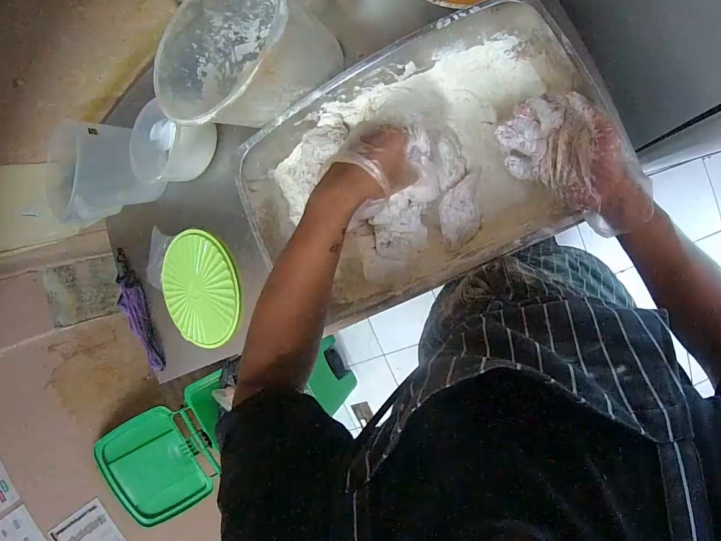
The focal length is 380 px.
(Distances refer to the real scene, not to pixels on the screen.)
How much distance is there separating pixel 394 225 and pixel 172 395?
1.45 meters

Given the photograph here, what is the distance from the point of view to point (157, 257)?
33.45 inches

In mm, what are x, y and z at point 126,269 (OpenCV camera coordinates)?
(-658, -9, 916)

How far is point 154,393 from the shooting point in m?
1.50

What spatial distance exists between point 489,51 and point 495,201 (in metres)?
0.24

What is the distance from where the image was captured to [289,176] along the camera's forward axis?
0.66 metres

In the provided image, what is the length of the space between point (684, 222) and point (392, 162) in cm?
144.9

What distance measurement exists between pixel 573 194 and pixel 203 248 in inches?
27.14

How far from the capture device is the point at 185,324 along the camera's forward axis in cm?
83.6

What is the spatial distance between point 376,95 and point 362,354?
1.20 m

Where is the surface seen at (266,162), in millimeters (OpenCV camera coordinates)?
(-167, -183, 628)

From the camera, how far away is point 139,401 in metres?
1.47

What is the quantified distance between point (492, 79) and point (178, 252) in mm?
725

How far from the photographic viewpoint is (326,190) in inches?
15.42

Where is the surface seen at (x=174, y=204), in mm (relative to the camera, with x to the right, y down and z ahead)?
(-450, -155, 826)

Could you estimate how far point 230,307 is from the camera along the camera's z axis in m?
0.76

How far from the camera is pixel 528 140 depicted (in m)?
0.40

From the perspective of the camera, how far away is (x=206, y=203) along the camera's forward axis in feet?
2.68
